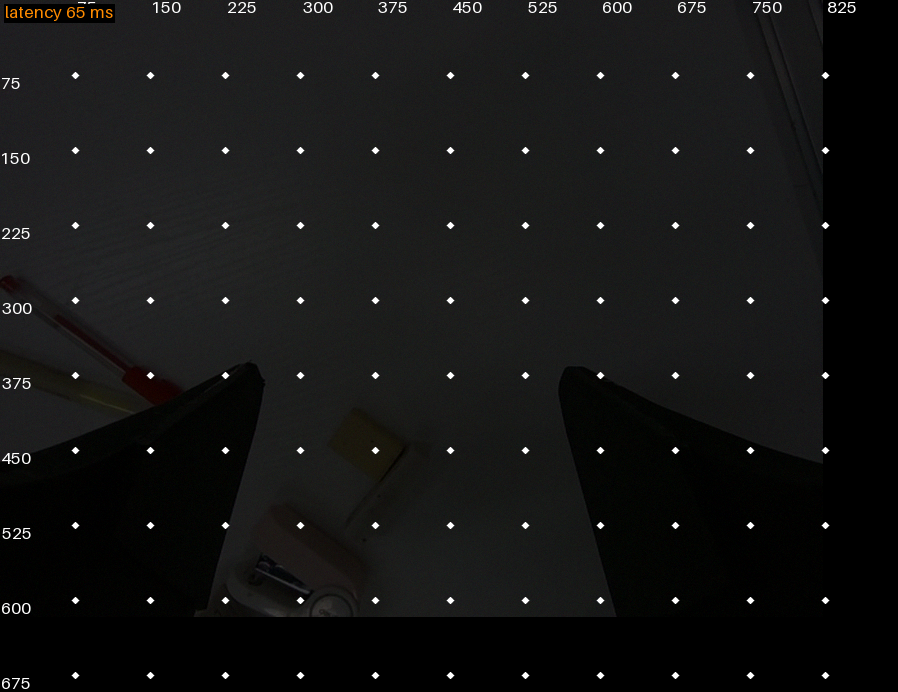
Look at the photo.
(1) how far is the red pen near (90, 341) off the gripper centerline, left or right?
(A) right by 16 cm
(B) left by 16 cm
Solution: (B)
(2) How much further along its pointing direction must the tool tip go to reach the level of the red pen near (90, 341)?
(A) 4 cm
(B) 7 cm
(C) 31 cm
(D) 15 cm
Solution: (B)
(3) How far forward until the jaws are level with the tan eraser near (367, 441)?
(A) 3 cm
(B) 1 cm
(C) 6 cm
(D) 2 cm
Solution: (A)
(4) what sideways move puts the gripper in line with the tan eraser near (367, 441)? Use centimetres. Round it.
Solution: Left by 2 cm.
